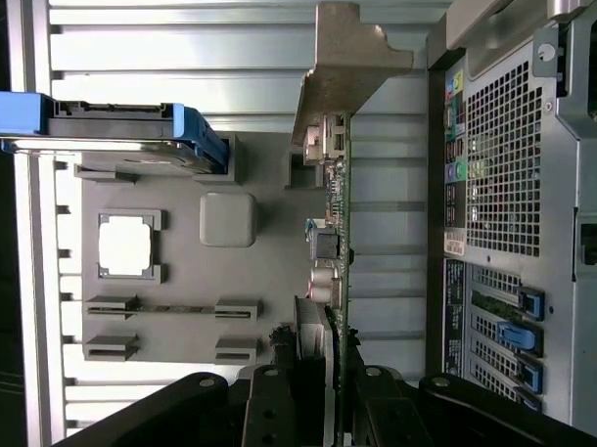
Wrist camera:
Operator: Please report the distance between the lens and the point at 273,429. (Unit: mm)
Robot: around 78 mm
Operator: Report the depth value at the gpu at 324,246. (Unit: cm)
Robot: around 13.7 cm
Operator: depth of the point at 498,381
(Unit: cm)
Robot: around 28.3 cm
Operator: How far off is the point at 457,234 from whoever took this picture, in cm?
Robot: around 30.9 cm
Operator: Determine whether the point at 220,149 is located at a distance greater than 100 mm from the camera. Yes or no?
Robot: yes
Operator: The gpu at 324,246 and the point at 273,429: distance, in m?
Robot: around 0.070 m
